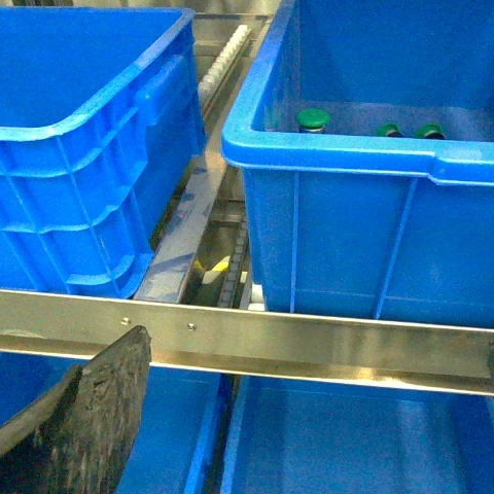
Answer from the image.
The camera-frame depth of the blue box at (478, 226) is 24.7 cm.
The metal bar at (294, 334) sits 20.9 cm from the gripper's fingertips.
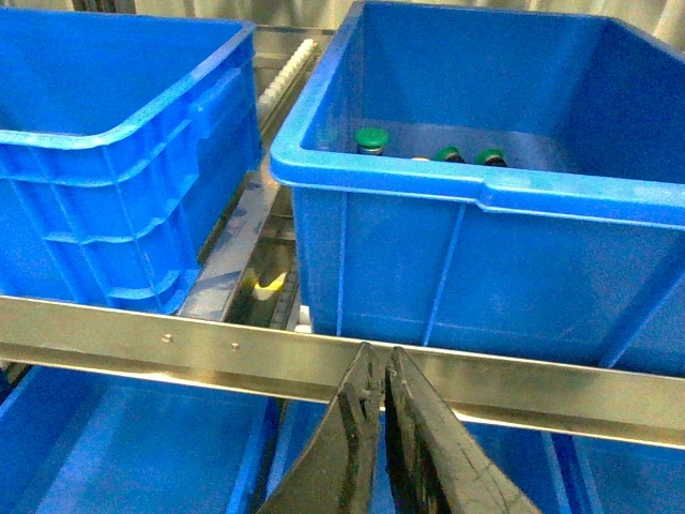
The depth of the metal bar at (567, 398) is 31.4 cm.
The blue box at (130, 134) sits 25.0 cm from the gripper's fingertips.
